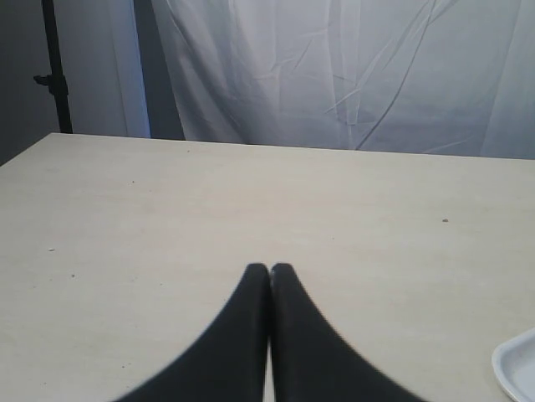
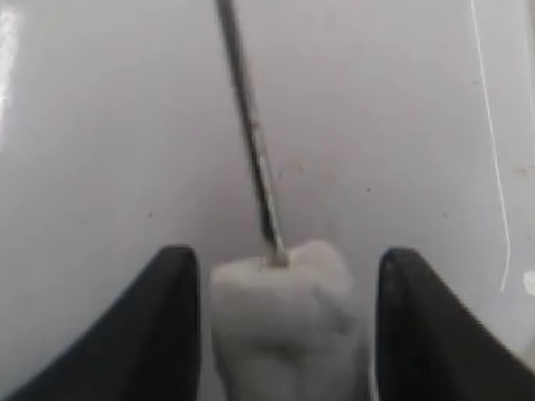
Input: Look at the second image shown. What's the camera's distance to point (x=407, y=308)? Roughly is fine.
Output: Depth: 99 millimetres.
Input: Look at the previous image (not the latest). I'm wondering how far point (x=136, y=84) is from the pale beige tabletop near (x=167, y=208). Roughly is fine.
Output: approx 584 millimetres
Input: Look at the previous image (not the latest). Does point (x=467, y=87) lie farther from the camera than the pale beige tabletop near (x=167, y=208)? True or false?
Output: true
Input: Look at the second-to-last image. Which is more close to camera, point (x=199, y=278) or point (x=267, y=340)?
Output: It looks like point (x=267, y=340) is nearer.
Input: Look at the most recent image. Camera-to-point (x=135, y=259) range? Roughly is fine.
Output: Roughly 164 millimetres from the viewpoint.
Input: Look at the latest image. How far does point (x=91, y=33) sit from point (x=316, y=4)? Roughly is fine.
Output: Approximately 61 millimetres.
